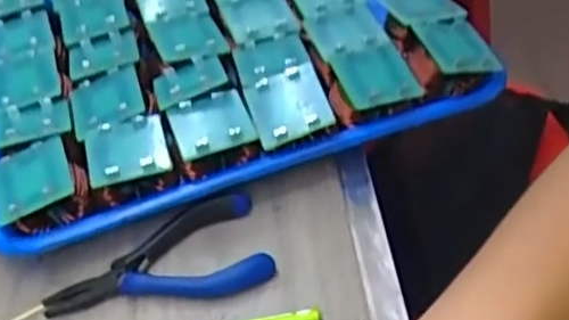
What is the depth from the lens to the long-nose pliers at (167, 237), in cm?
39.9
